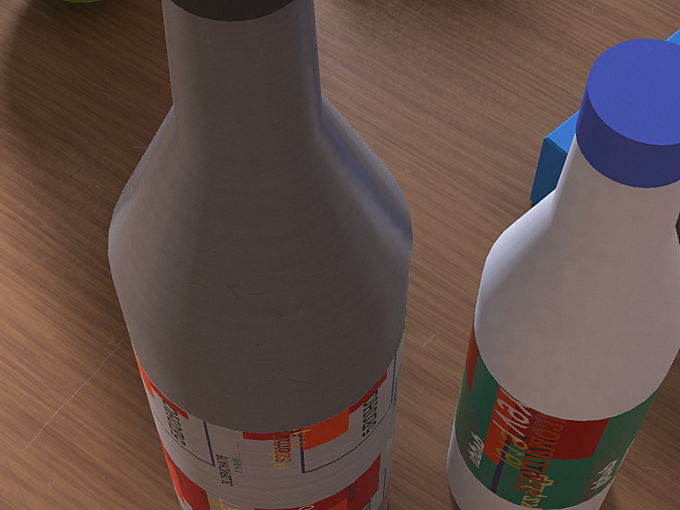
Question: For this image, is the surface at (272, 496) less than 70 centimeters away from the camera? Reply YES or NO.
Answer: YES

Question: From the surface at (275, 60), how far is the bottle at (579, 303)?
Answer: 12.9 centimeters

Question: the bottle at (579, 303) vs the surface at (539, 167), which is further away
Answer: the surface at (539, 167)

Question: Which has the lower depth value, the surface at (275, 60) or the surface at (129, 496)?
Answer: the surface at (275, 60)

Question: Figure out whether the surface at (86, 218) or the surface at (516, 421) is nearer the camera.
Answer: the surface at (516, 421)

